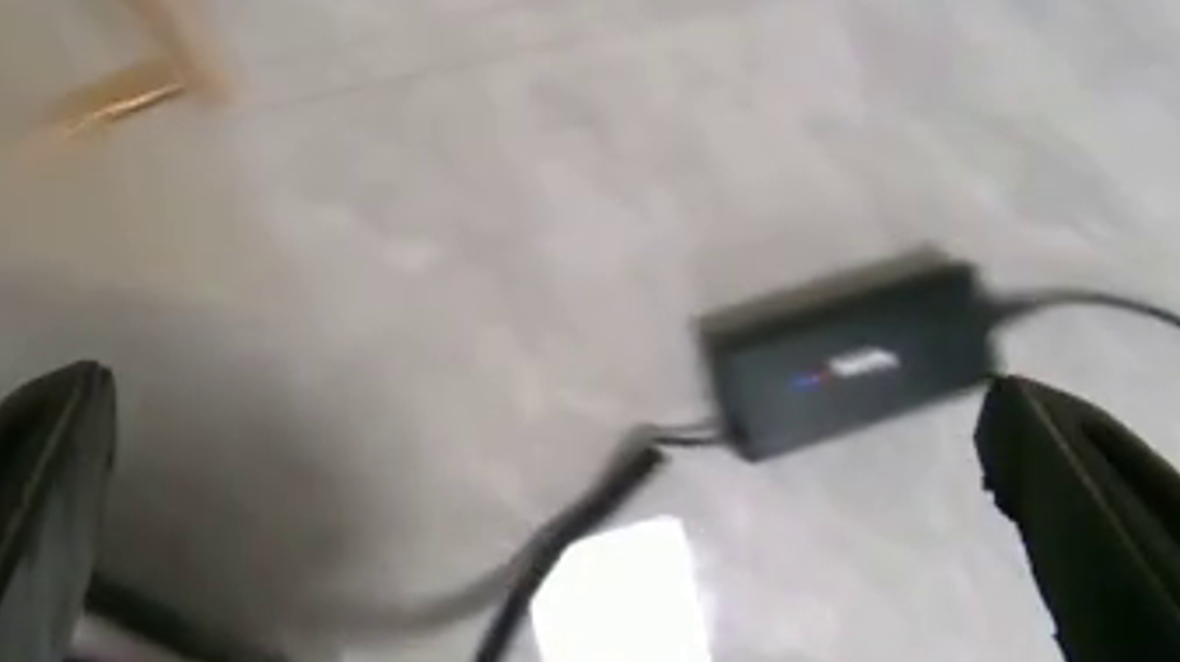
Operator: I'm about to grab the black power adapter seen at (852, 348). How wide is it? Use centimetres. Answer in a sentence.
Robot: From the image, the width of the black power adapter seen at (852, 348) is estimated at 11.8 cm.
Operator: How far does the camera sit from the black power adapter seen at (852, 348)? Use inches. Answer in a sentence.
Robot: Looking through the camera, the black power adapter seen at (852, 348) is about 34.9 in away.
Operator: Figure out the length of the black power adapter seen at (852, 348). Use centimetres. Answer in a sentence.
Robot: The actual length of the black power adapter seen at (852, 348) is close to 22.6 cm.
